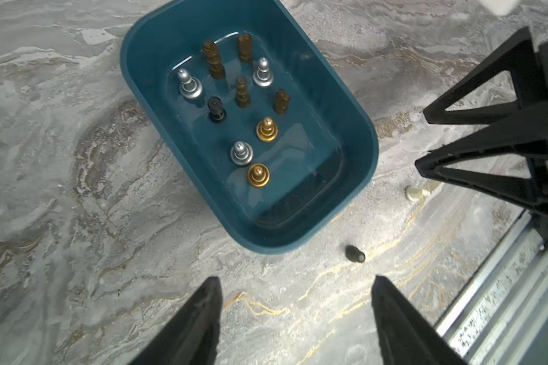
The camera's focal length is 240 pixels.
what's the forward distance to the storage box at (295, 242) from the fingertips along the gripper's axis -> approximately 8.6 cm
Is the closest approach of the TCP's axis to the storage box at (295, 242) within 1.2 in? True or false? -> false
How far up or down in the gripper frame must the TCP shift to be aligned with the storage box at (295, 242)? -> down 6.3 cm
